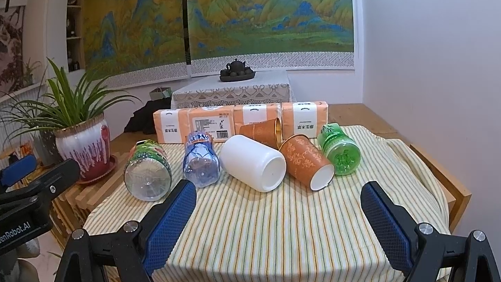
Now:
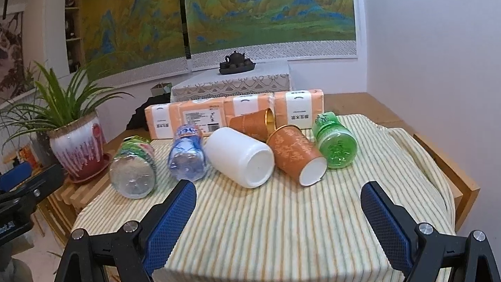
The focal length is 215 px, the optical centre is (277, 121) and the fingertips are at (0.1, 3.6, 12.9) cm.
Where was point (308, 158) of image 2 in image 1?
[319, 165]
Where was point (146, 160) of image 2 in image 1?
[163, 164]
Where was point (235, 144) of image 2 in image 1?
[251, 151]
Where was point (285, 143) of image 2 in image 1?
[296, 151]
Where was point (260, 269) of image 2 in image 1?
[279, 265]
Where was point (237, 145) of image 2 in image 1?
[253, 152]
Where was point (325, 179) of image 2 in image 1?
[331, 184]
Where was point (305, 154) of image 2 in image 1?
[316, 161]
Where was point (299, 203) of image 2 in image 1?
[310, 206]
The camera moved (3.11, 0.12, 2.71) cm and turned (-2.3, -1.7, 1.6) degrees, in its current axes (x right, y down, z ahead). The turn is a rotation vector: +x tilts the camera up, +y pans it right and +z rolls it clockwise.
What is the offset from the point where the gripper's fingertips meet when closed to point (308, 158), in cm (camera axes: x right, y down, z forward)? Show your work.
Same point in image 1: (319, 165)
Lens distortion: small
With the camera's turn undone = (319, 165) rotated by (2.3, 1.7, -1.6) degrees = (326, 155)
Shift in x = 326 − 308 = 18 px
Pixels from centre = 326 − 277 = 49 px
Depth = (focal length × move right − pixels from centre × move ahead) / shift = (215 × 3.11 − 49 × 2.71) / 18 = (668.65 − 132.79) / 18 = 535.86 / 18 = 29.8 cm
Right of the camera = (x − centre x) × depth / focal length = (308 − 277) × 29.8 / 215 = 4.3 cm
Down from the camera = (y − centre y) × depth / focal length = (158 − 121) × 29.8 / 215 = 5.1 cm
From the fingertips = (right, down, depth) − fingertips = (4.3, 5.1, 29.8) − (0.1, 3.6, 12.9) = (4.2, 1.5, 16.9) cm
Between the fingers? no
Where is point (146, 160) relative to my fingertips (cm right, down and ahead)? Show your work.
Same point in image 1: (163, 164)
Lens distortion: too large to triangulate
Estimated depth ≈ 28.2 cm
Right of the camera ≈ -20.2 cm
Down from the camera ≈ 6.0 cm
From the fingertips = (right, down, depth) − fingertips = (-20.2, 6.0, 28.2) − (0.1, 3.6, 12.9) = (-20.3, 2.4, 15.3) cm
Between the fingers? no
